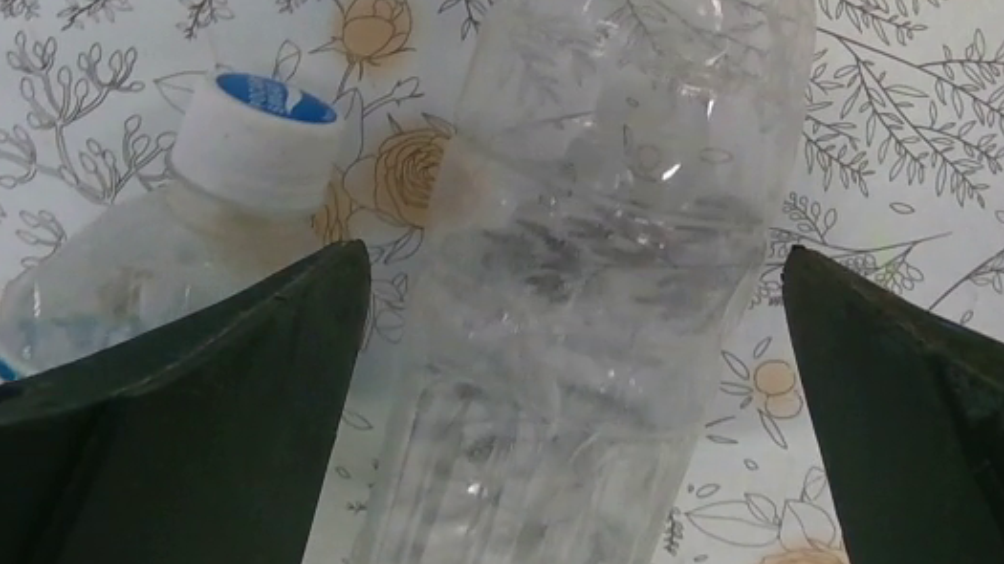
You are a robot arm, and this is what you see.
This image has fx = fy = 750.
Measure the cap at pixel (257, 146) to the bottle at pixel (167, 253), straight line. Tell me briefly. About 1.1in apart.
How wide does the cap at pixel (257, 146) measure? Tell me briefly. 1.1in or so.
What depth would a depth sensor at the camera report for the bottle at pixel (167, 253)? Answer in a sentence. I'd say 5.7in.
